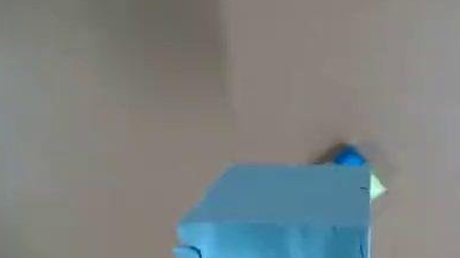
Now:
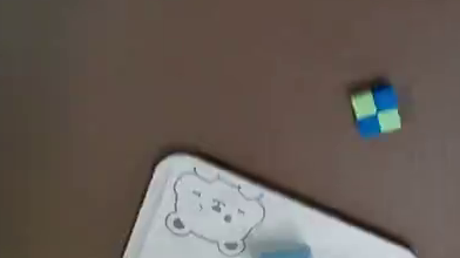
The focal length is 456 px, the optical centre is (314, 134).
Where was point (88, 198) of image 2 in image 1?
out of view
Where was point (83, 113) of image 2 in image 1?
out of view
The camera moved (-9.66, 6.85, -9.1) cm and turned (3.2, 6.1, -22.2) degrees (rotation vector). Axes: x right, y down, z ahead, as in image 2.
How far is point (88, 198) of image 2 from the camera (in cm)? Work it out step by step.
Same point in image 1: out of view, so can't triangulate
Depth ≈ 49.1 cm
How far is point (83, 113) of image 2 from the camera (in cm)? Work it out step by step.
Same point in image 1: out of view, so can't triangulate
Depth ≈ 46.0 cm
